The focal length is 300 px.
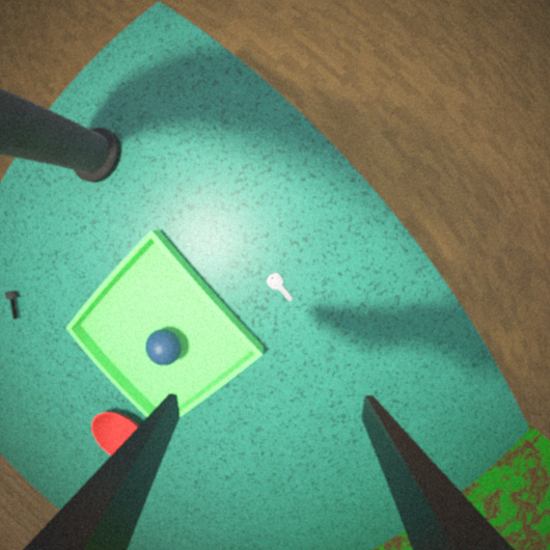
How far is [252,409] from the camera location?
476 mm

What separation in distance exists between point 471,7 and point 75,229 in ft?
7.827

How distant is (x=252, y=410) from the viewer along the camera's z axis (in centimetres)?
47.6

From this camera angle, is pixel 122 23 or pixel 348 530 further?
pixel 122 23

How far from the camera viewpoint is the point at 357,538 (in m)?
0.546

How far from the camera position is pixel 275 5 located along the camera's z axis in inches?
44.53

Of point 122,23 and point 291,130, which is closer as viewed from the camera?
point 291,130

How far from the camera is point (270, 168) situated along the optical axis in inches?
16.49

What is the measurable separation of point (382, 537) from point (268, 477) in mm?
418

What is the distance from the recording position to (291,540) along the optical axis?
54.1 centimetres

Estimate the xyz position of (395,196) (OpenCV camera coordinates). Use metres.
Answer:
(0.560, -0.363, 1.293)

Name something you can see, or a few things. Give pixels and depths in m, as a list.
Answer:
- key (277, 284): 0.441 m
- ball (163, 347): 0.399 m
- bowl (112, 430): 0.481 m
- bolt (12, 297): 0.422 m
- tray (162, 304): 0.444 m

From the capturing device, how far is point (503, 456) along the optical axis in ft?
1.686

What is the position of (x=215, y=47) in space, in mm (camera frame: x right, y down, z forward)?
(-97, -368, 386)

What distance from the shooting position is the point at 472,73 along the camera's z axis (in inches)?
46.45

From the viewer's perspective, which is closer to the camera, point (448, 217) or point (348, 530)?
point (348, 530)

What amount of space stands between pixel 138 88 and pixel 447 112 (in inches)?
58.50

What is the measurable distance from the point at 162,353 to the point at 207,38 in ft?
1.643
